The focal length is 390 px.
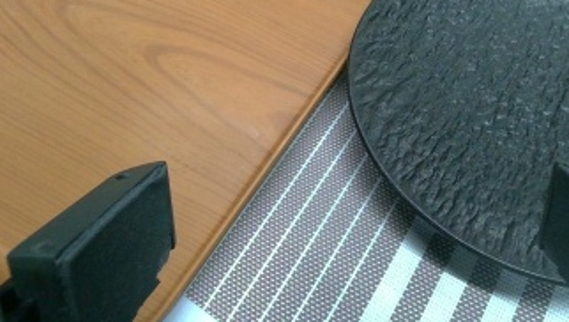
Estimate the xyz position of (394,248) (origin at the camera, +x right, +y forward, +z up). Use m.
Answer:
(0.054, 0.182, -0.042)

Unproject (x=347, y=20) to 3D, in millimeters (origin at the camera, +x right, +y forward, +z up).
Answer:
(41, 241, 90)

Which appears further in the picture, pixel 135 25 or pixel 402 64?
pixel 135 25

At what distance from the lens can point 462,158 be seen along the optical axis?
0.18 metres

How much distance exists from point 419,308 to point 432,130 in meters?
0.09

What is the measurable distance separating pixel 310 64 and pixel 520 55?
0.397 ft

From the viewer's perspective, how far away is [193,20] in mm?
257

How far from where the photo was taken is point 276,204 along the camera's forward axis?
0.20m

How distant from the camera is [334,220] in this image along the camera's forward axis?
19.3 centimetres

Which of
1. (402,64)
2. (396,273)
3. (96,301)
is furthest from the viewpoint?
(402,64)

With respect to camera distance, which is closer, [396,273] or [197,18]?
[396,273]

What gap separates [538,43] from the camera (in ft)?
0.68

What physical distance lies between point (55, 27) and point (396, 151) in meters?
0.24

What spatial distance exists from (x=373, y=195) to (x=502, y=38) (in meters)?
0.12

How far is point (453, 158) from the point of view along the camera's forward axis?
182 millimetres

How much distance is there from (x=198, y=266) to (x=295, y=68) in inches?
4.89

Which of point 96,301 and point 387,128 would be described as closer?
point 96,301

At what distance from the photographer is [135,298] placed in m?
0.08

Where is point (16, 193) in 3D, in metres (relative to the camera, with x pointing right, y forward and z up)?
(-0.144, 0.222, -0.018)

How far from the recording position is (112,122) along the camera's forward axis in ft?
0.76

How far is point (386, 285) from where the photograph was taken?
0.18 meters

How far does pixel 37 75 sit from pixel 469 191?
26.4cm

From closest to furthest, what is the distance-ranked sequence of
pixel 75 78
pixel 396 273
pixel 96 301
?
1. pixel 96 301
2. pixel 396 273
3. pixel 75 78
